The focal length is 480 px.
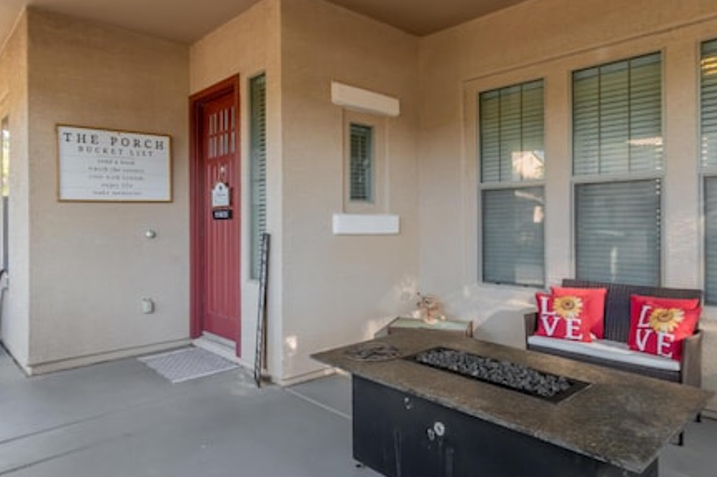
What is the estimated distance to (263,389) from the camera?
3833 mm

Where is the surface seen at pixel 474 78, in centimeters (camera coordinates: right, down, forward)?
(110, -151, 451)

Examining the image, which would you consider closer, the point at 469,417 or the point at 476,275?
the point at 469,417

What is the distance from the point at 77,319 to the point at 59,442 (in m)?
1.71

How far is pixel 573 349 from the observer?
3348 millimetres

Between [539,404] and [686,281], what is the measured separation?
2.15 meters

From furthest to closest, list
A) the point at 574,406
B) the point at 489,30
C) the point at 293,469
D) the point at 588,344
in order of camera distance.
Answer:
1. the point at 489,30
2. the point at 588,344
3. the point at 293,469
4. the point at 574,406

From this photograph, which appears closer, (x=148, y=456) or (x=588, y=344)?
(x=148, y=456)

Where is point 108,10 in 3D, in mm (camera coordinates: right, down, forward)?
(-2174, -1992, 4157)

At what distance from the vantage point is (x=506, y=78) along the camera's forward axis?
4.30 metres

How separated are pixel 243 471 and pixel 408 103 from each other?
3577 mm

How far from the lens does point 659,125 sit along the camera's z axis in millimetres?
3504

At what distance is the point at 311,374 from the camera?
4.11 metres

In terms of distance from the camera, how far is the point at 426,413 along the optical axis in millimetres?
2245

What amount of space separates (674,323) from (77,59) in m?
5.16

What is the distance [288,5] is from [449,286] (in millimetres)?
2892

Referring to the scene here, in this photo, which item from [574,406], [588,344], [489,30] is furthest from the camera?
[489,30]

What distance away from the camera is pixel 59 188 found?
168 inches

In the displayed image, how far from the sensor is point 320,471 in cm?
260

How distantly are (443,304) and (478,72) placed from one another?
223cm

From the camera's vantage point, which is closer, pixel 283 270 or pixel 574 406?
pixel 574 406

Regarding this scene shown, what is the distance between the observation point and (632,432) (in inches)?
66.5

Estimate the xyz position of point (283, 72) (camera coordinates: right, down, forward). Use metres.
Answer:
(-0.60, -1.34, 3.83)
